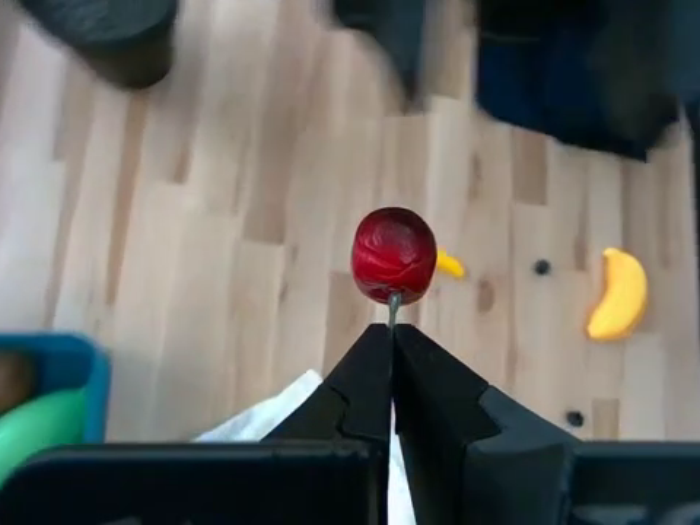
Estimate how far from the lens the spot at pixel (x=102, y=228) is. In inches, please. 15.9in.
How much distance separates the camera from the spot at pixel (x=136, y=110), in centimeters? 42.8cm.
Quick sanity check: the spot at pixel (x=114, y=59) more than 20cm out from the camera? Yep.
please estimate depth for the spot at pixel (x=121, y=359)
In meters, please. 0.389m.
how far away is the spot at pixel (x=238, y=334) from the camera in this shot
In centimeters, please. 40.9cm.
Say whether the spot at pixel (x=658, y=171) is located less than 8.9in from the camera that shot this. Nope.
